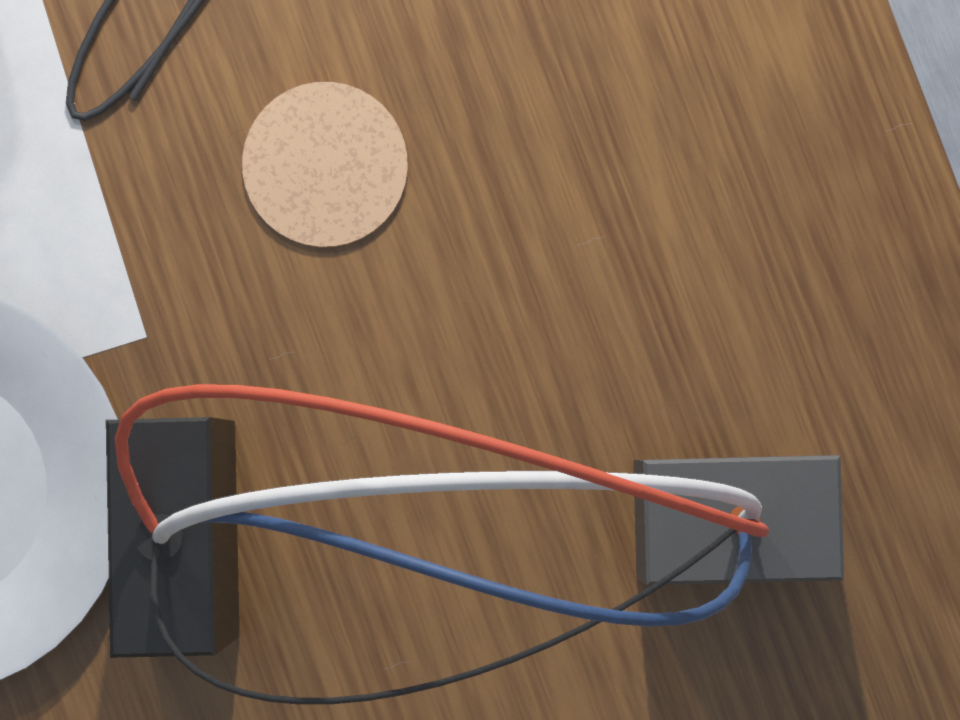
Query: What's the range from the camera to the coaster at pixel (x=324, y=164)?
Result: 146 cm
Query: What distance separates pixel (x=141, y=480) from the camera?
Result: 131 cm
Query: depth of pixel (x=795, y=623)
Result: 145 cm
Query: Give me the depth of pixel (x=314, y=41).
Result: 146 cm
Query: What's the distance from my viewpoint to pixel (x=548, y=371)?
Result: 146 cm
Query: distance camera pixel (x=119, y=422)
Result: 131 cm
